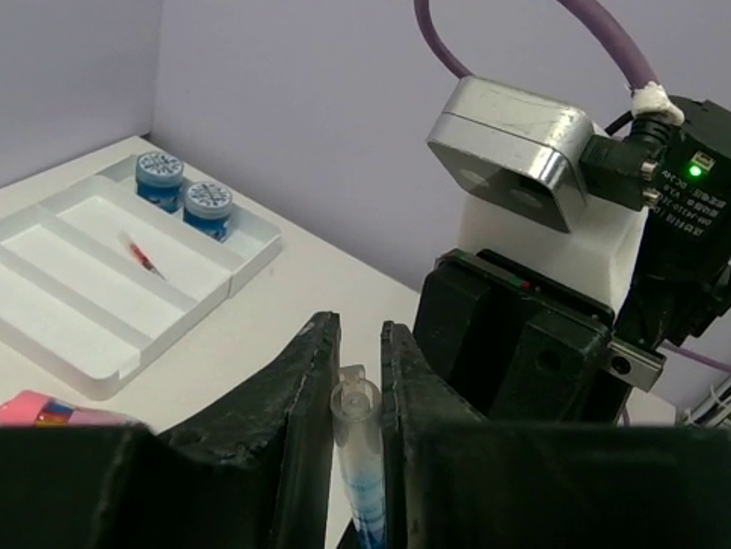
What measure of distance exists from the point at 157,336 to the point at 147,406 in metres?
0.077

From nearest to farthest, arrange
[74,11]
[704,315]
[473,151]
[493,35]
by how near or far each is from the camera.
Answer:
[473,151] < [704,315] < [493,35] < [74,11]

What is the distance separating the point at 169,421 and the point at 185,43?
1.982ft

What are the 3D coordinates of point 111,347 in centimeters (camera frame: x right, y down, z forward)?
(-28.5, 8.1, 67.2)

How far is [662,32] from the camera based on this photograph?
64.4cm

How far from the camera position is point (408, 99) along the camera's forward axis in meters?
0.815

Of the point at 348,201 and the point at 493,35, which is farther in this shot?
the point at 348,201

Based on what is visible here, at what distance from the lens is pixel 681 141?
0.202 m

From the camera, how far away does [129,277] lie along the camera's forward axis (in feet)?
2.482

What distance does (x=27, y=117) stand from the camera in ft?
2.637

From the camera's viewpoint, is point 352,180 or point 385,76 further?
point 352,180

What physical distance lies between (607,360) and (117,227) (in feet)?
2.517

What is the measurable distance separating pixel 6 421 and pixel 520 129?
0.563 m

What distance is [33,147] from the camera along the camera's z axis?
0.840 metres

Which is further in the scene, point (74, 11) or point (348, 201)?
point (348, 201)

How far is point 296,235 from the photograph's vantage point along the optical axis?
93.4 centimetres

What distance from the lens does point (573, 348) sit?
16.4 cm

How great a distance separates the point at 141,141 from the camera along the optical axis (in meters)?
1.008

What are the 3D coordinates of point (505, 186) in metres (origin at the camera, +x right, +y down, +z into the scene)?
(0.040, -0.025, 0.168)

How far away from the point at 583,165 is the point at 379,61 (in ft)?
2.315

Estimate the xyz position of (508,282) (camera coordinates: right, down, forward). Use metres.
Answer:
(0.045, 0.002, 0.187)

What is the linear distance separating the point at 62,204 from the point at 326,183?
0.378 m

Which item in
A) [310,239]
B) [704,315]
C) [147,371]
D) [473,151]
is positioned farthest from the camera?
[310,239]
